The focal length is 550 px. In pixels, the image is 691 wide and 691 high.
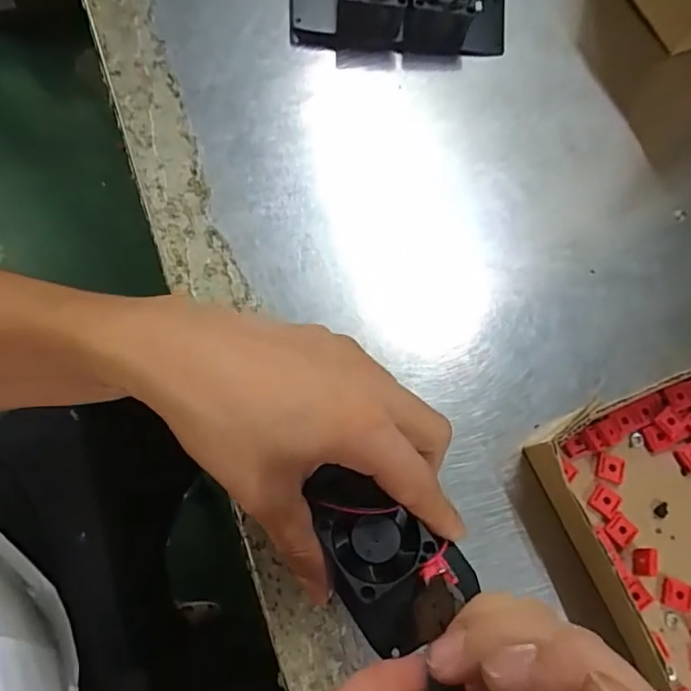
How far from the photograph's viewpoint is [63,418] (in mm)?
485

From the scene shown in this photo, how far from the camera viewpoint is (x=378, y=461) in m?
0.211

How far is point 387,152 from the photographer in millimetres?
342

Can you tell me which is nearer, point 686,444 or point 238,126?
point 686,444

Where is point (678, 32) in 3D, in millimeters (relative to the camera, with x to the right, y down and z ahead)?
(212, -199, 384)

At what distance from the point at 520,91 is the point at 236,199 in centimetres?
20.0

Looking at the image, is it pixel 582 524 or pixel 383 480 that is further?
pixel 582 524

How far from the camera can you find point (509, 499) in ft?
0.925

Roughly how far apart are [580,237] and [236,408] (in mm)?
242

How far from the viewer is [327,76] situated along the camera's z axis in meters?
0.358

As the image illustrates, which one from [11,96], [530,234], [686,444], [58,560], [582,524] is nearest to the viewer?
[582,524]

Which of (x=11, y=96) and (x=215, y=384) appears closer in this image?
(x=215, y=384)

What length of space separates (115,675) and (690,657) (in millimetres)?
398

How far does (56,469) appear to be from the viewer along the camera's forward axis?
460 millimetres

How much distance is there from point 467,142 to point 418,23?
0.083 meters

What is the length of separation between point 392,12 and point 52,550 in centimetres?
47.6

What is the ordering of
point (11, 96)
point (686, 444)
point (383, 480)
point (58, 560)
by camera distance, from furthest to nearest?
point (11, 96) → point (58, 560) → point (686, 444) → point (383, 480)

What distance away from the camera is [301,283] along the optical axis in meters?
0.313

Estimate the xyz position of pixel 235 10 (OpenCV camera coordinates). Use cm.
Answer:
(-7.4, -22.0, 37.5)

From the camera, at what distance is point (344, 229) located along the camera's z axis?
324mm

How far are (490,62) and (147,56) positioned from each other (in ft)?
0.726

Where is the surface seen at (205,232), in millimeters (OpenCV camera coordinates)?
(-80, -64, 316)

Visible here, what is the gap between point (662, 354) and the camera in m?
0.316
